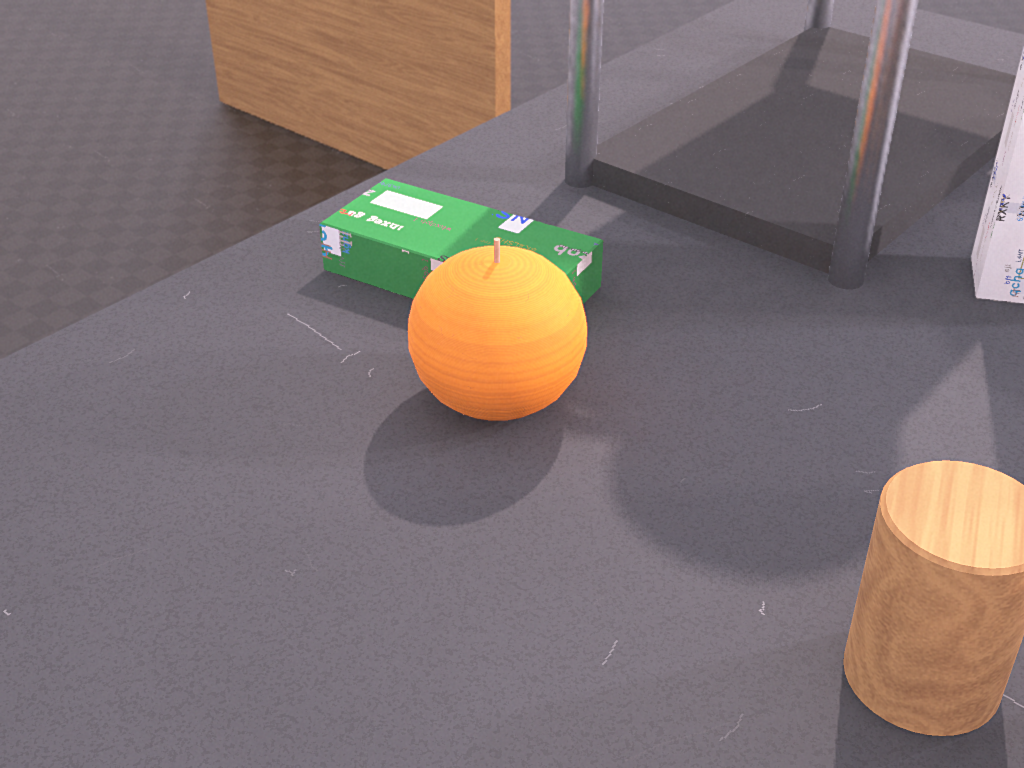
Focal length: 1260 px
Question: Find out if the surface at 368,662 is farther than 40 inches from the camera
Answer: no

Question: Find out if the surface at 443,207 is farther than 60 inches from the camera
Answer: no

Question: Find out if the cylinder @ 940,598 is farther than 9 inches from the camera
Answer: yes

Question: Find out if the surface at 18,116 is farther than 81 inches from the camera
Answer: yes

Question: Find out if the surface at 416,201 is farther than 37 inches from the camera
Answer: no

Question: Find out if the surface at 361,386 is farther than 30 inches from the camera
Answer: no

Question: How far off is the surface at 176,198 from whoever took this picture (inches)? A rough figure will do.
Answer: 92 inches

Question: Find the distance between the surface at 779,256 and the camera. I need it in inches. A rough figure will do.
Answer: 25 inches

